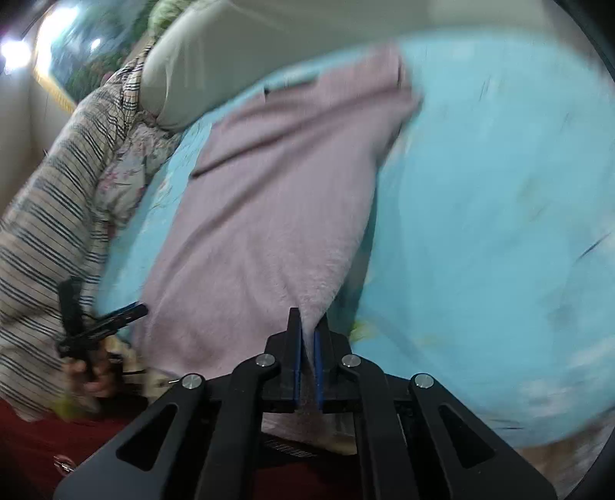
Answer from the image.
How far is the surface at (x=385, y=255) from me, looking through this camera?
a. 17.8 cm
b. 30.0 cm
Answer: a.
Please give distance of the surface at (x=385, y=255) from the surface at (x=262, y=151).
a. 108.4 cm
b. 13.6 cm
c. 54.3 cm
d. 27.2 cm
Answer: d.
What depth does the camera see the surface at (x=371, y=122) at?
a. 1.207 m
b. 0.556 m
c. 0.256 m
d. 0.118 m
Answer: c.
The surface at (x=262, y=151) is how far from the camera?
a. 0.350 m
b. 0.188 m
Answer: a.
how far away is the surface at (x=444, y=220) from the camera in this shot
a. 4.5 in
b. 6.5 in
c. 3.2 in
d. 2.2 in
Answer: b.
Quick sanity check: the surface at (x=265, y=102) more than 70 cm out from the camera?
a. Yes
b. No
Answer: b.
